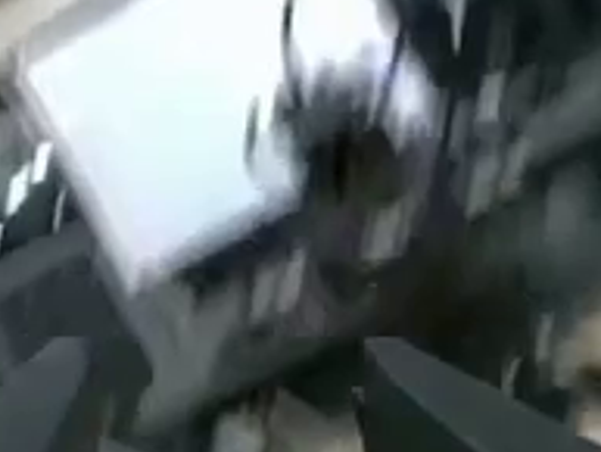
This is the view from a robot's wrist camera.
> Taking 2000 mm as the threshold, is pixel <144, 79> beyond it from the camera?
Yes.
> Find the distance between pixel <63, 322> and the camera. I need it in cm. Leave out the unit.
219.2
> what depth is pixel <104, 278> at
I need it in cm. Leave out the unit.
221.1
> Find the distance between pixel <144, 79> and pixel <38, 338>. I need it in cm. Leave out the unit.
119.2
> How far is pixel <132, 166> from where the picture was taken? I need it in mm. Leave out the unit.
3182
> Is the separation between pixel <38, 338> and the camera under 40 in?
No.
